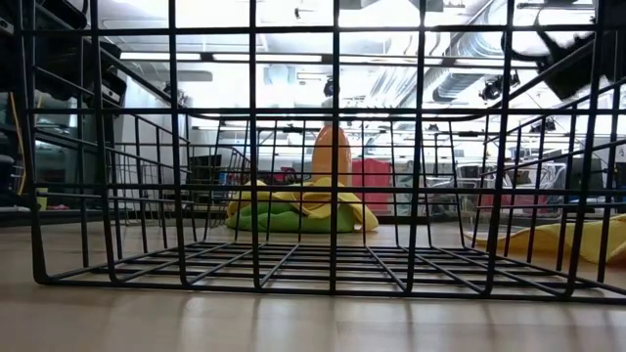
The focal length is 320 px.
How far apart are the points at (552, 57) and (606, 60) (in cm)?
5.0
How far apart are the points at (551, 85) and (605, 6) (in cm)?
8.2
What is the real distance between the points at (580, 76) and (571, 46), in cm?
3.2
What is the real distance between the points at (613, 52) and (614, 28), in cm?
6.8
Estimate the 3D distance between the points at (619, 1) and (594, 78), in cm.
7.1
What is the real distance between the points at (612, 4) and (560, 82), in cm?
7.9
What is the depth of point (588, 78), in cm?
33.0
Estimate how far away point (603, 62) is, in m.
0.31
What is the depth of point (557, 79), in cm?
32.6
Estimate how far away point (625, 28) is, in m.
0.24
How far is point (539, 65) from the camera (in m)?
0.34
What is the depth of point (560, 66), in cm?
31.5
